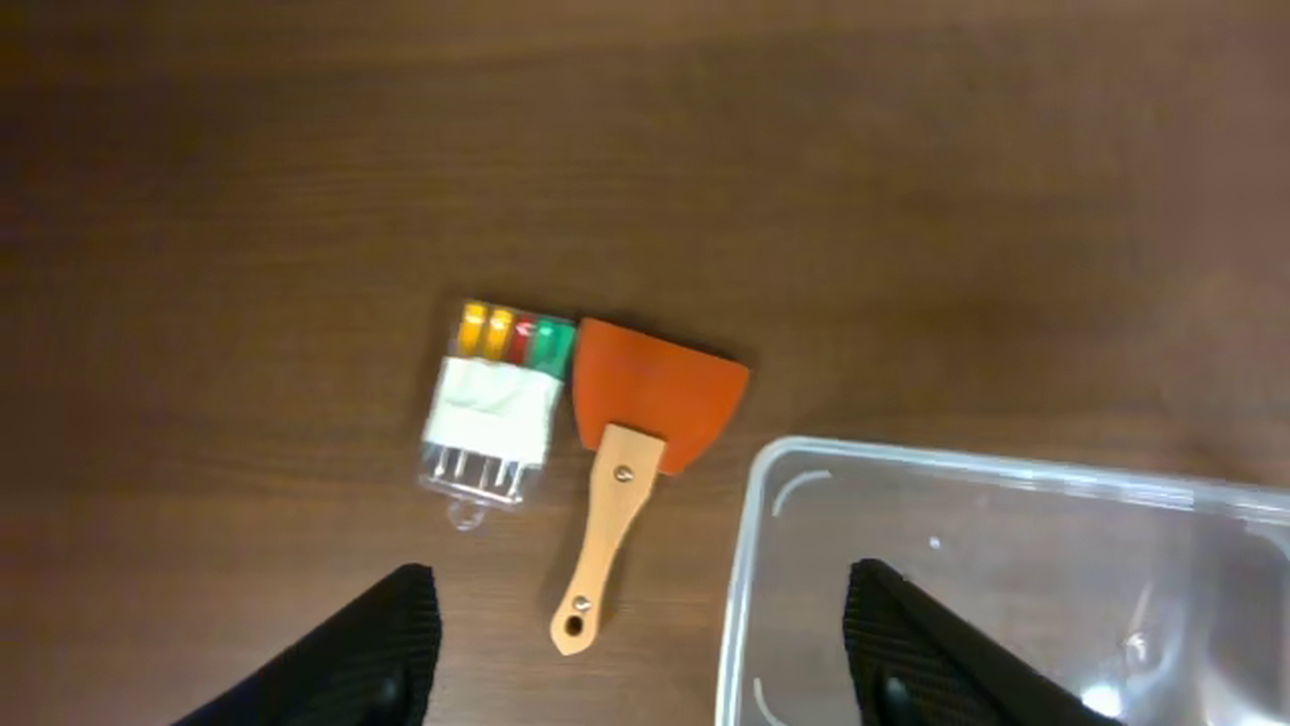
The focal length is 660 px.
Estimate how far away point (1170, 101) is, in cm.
36.7
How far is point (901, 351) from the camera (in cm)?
37.0
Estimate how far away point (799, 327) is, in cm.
37.8
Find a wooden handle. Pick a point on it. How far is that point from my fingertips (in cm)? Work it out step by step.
Where the fingertips would meet: at (640, 596), depth: about 9.5 cm
Wooden handle: at (625, 470), depth: about 36.9 cm
Ahead = object depth - fingertip depth = 36.9 - 9.5 = 27.4 cm
Right of the fingertips: about -1.1 cm
Down from the fingertips: about 2.6 cm
Total distance = sqrt(ahead^2 + right^2 + down^2) = sqrt(27.4^2 + (-1.1)^2 + 2.6^2) = 27.5 cm
